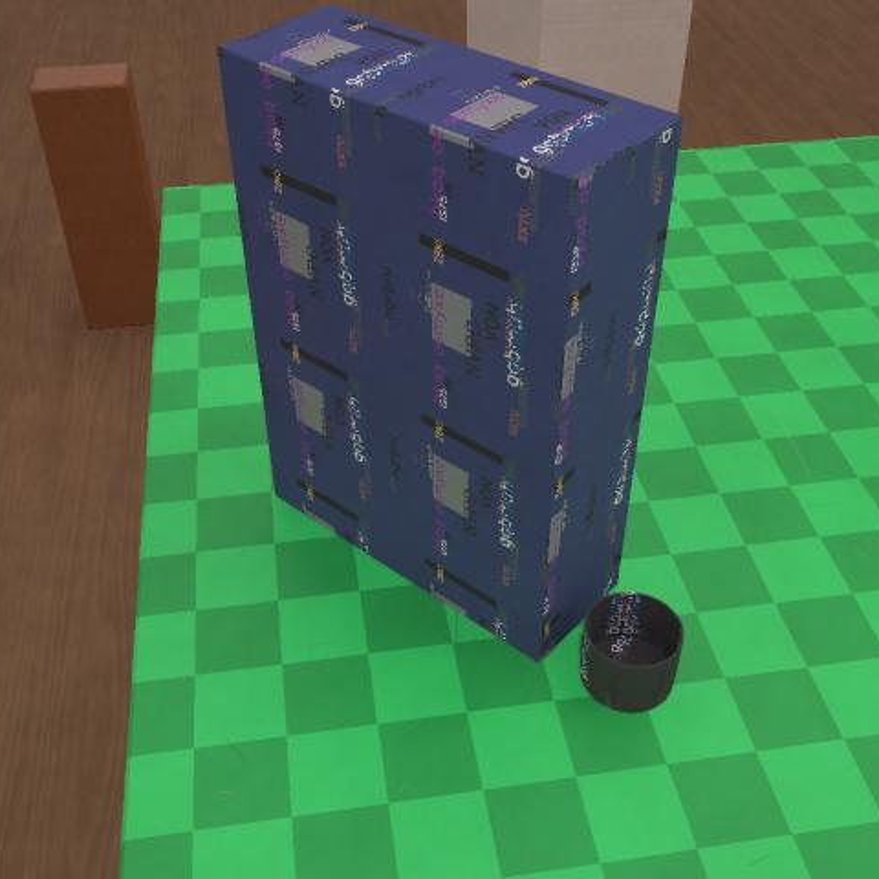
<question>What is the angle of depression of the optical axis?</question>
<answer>40 degrees</answer>
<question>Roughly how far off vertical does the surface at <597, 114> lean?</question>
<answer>90 degrees</answer>
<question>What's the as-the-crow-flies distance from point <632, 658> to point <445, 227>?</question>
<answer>22.0 centimeters</answer>
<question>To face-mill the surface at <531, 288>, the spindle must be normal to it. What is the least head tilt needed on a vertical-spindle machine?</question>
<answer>90 degrees</answer>
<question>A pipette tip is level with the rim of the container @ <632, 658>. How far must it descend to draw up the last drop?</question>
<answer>2.9 centimeters</answer>
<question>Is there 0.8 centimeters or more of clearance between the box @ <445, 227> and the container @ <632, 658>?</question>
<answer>Yes</answer>
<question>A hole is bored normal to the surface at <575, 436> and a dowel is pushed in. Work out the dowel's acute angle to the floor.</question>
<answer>0 degrees</answer>
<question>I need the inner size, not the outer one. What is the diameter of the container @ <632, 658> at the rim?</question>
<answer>4.1 centimeters</answer>
